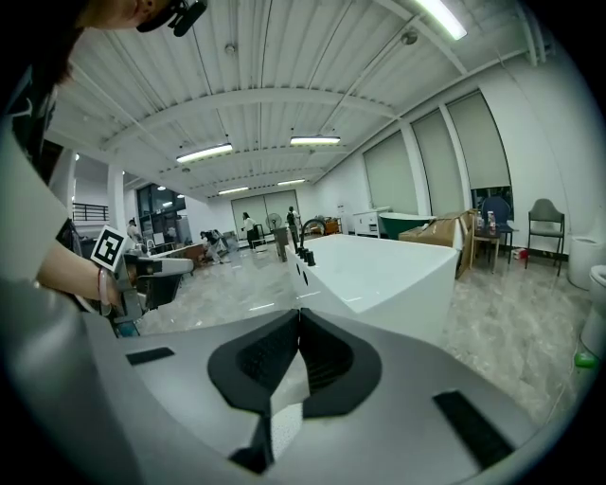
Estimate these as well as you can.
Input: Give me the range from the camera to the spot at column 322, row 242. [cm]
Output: 152.1 centimeters
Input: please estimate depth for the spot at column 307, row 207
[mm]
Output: 6082 millimeters
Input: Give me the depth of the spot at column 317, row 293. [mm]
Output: 719 millimeters
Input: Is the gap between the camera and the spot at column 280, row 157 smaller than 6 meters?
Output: yes
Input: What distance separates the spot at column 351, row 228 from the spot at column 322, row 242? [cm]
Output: 387.5 centimeters
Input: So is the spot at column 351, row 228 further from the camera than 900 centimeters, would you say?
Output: no
